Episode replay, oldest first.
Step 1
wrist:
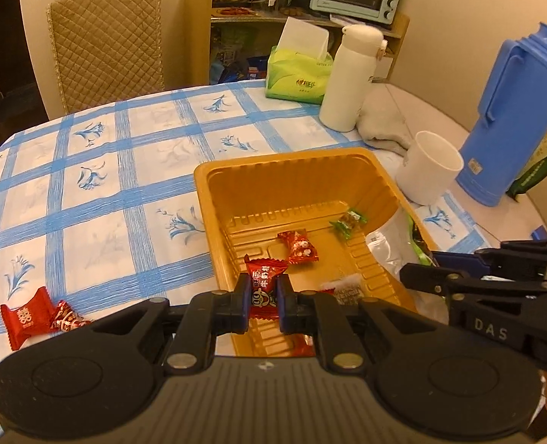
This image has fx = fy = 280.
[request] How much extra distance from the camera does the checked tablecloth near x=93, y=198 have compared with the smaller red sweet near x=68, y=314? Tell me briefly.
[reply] Around 10.0 cm deeper.
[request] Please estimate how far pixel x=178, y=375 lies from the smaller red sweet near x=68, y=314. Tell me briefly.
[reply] Close to 24.2 cm.
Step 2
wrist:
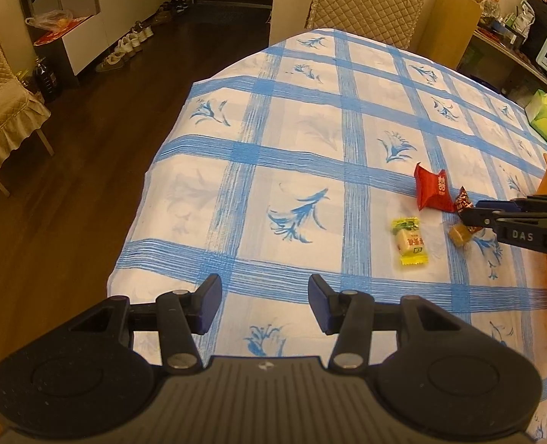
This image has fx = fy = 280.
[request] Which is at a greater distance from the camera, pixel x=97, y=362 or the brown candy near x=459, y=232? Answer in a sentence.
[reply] That's the brown candy near x=459, y=232.
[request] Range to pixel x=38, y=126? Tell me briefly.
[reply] Estimated at 95.7 cm.
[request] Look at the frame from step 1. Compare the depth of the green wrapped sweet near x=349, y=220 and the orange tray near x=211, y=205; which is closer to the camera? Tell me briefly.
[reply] Going with the orange tray.
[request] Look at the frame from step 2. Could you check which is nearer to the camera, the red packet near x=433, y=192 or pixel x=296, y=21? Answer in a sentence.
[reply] The red packet near x=433, y=192 is nearer.
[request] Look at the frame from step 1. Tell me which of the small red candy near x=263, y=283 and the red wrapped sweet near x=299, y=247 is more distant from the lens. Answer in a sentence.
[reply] That's the red wrapped sweet.
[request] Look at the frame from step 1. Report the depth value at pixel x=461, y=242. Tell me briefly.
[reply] Somewhere near 35.6 cm.
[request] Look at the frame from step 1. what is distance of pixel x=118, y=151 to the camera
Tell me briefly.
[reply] Depth: 36.6 cm.
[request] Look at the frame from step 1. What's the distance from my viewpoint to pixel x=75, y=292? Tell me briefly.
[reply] Maybe 23.8 cm.
